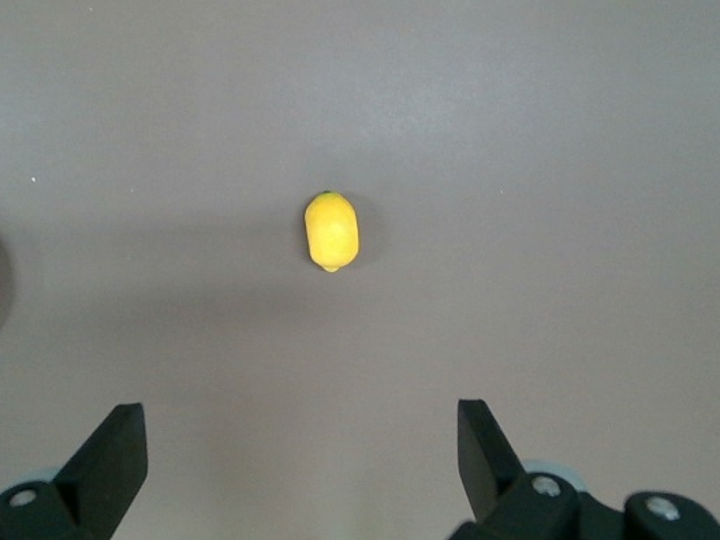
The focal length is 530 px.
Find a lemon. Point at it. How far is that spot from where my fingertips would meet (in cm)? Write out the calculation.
Where the fingertips would meet: pixel (302, 410), depth ≈ 16.4 cm
Lemon: pixel (331, 219), depth ≈ 58.1 cm
Ahead = object depth - fingertip depth = 58.1 - 16.4 = 41.7 cm
Right of the fingertips ≈ 0.5 cm
Down from the fingertips ≈ -5.8 cm
Straight-line distance = √(ahead² + right² + down²) = √(41.7² + 0.5² + (-5.8)²) = 42.1 cm
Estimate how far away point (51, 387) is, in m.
0.662
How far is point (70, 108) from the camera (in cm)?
61.5
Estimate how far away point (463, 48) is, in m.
0.606
